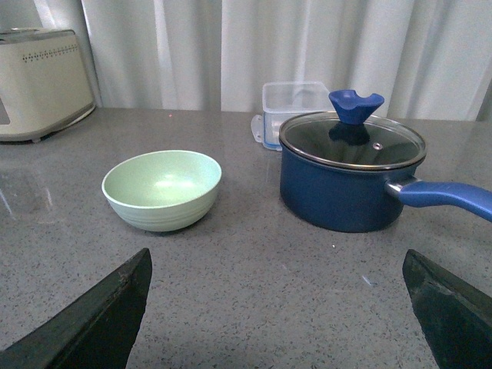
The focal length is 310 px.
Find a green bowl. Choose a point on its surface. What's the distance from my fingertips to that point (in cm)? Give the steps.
Where the fingertips would meet: pixel (270, 256), depth: about 10.0 cm
Green bowl: pixel (159, 191), depth: about 40.5 cm
Ahead = object depth - fingertip depth = 40.5 - 10.0 = 30.5 cm
Right of the fingertips: about -12.3 cm
Down from the fingertips: about -1.8 cm
Straight-line distance = sqrt(ahead^2 + right^2 + down^2) = sqrt(30.5^2 + (-12.3)^2 + (-1.8)^2) = 32.9 cm
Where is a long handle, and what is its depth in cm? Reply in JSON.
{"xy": [416, 192], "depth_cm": 28.1}
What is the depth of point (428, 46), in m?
0.645
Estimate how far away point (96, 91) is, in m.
0.749
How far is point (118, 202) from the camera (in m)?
0.304
